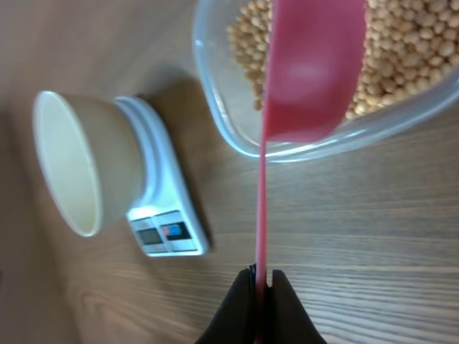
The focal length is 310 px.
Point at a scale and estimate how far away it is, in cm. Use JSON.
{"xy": [163, 219], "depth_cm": 39.8}
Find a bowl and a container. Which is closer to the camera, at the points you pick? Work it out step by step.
Bowl: at (88, 151), depth ≈ 29.1 cm
Container: at (226, 86), depth ≈ 21.2 cm
Comparison: 21.2 < 29.1
Answer: container
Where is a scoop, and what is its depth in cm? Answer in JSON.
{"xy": [316, 53], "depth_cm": 10.0}
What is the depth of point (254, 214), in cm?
31.5
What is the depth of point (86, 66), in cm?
49.1
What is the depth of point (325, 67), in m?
0.102
